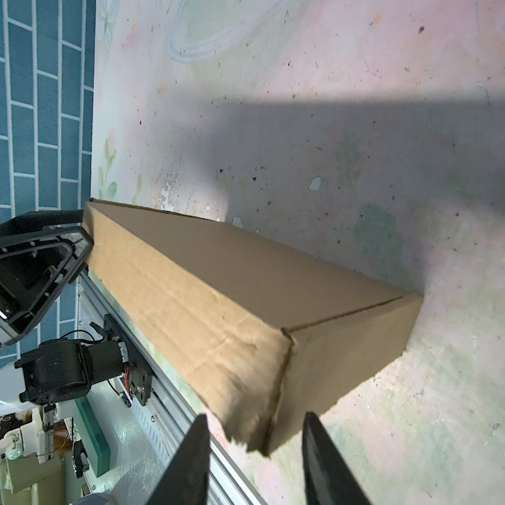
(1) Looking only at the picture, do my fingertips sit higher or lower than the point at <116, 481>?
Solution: higher
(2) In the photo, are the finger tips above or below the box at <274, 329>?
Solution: below
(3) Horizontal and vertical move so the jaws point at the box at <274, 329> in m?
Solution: 0.008 right; 0.033 up
